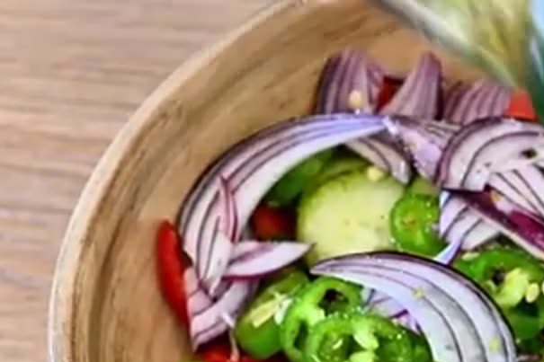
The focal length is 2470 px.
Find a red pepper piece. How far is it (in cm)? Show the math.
Position in the image: (172, 269)
Edges: (164, 221), (185, 327)
Size in pixels = sqrt((185 - 164)^2 + (327 - 221)^2) = 108 px
True size ≈ 2.7 cm
Distance = focal length * true size / size in pixels = 2470 * 2.7 / 108 = 61.8 cm
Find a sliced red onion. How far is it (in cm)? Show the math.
Position in the image: (254, 183)
Edges: (184, 248), (350, 114)
Size in pixels = sqrt((350 - 184)^2 + (248 - 114)^2) = 213 px
True size ≈ 5.5 cm
Distance = focal length * true size / size in pixels = 2470 * 5.5 / 213 = 63.8 cm
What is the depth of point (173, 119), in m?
0.615
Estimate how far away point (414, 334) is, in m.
0.613
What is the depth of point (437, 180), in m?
0.641
